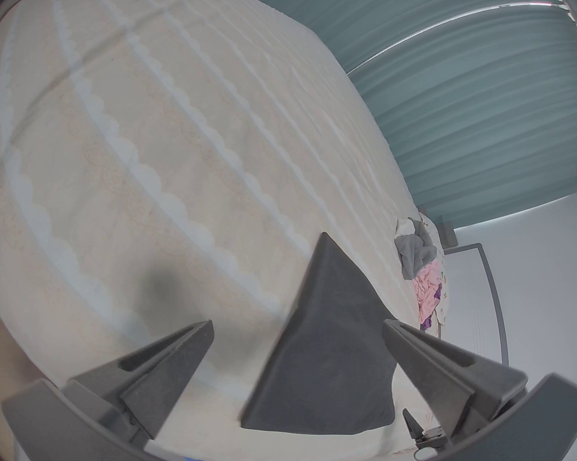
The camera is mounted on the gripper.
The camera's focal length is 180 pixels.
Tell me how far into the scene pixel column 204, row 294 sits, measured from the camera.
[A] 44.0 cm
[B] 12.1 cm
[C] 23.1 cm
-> B
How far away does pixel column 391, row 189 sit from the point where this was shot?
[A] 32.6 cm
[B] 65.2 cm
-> B
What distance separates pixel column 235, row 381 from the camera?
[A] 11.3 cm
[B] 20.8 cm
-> A
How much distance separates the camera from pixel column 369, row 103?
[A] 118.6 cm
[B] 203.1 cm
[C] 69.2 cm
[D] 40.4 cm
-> A
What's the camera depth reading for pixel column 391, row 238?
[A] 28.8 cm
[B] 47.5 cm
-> B
